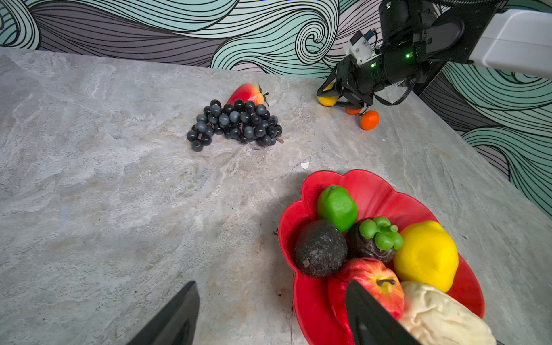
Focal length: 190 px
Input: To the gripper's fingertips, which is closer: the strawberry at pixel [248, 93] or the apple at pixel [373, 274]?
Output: The apple
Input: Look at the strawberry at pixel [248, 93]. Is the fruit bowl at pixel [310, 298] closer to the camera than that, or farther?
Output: Closer
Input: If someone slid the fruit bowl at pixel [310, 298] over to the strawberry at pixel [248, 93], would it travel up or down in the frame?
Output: Up
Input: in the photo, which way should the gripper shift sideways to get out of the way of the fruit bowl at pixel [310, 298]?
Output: Left
